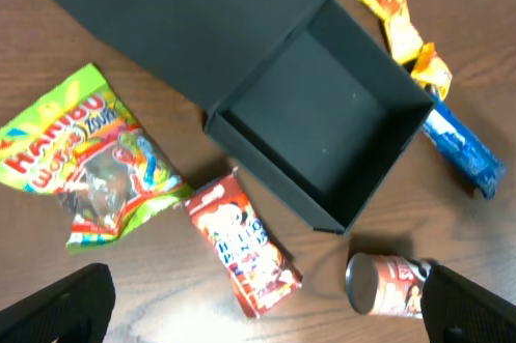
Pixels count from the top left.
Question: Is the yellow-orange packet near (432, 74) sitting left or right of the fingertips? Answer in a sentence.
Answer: In the photo, the yellow-orange packet near (432, 74) is found to the right of the gripper.

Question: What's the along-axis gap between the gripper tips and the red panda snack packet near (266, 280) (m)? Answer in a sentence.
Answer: The axial distance from the jaws to the red panda snack packet near (266, 280) is 0.187 meters.

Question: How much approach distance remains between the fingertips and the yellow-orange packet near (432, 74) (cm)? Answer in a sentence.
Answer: Counting only the direction the gripper points, the yellow-orange packet near (432, 74) is ahead of the jaw tips by 38.8 centimeters.

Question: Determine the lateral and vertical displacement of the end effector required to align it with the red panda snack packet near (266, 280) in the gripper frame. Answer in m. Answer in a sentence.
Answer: The alignment correction needed for the red panda snack packet near (266, 280) in the end effector's frame is 0.001 meters to the right and 0.189 meters down.

